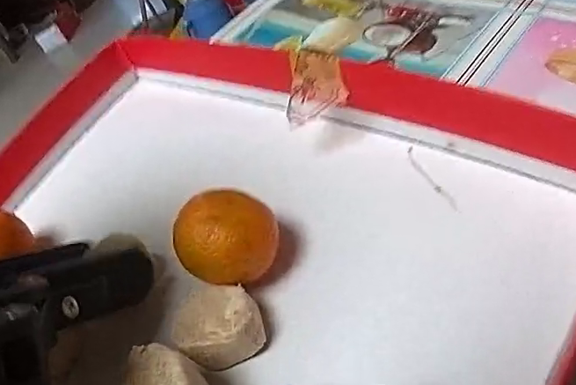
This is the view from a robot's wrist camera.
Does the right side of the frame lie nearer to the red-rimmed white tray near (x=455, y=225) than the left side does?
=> Yes
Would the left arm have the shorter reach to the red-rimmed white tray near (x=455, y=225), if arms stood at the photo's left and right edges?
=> No
